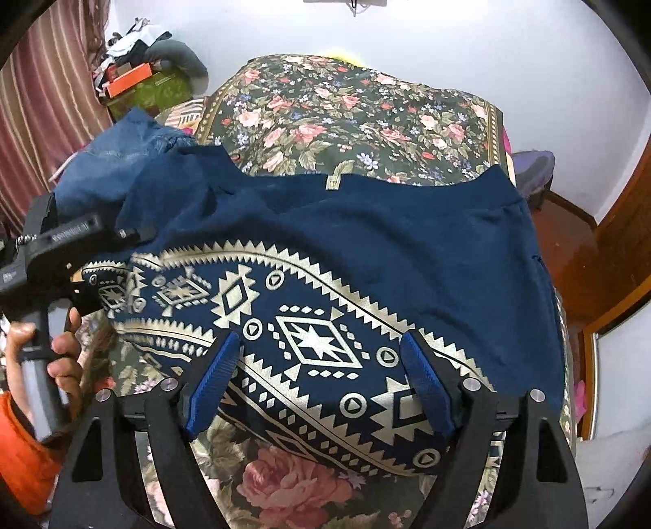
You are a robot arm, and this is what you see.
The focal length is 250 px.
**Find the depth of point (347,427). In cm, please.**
About 9.0 centimeters

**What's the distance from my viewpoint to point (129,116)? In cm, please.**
About 31.8 centimeters

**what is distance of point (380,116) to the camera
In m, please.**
About 0.467 meters

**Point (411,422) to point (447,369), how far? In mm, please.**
About 28 millimeters

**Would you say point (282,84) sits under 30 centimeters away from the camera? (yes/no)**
No

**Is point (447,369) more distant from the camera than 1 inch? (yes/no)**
Yes

